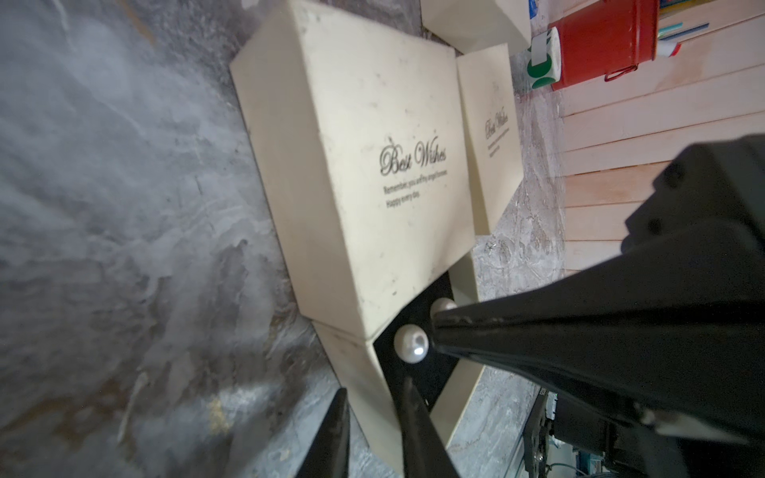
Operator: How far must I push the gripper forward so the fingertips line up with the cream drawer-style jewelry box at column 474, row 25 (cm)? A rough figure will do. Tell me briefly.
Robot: Roughly 13 cm.
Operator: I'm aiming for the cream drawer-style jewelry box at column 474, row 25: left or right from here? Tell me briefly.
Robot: Right, I think.
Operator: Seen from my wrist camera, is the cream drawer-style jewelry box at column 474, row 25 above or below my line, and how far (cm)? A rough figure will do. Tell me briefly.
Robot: About 12 cm up.
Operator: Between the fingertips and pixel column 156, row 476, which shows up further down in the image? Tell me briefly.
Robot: Pixel column 156, row 476 is further down in the image.
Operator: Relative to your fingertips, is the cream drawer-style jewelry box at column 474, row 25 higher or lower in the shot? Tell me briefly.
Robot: In the shot, the cream drawer-style jewelry box at column 474, row 25 appears higher than the fingertips.
